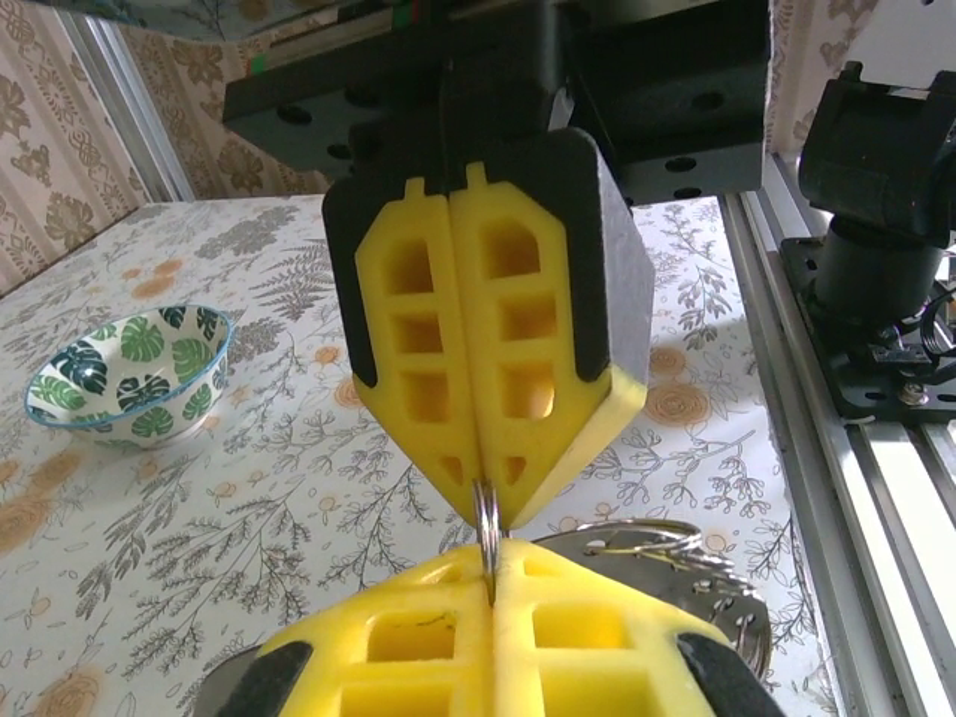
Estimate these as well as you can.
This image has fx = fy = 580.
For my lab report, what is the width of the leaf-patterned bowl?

~4.7 in

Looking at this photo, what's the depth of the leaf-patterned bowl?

~16.1 in

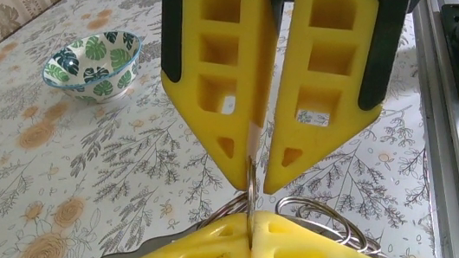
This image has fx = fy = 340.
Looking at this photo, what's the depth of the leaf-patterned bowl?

~18.4 in

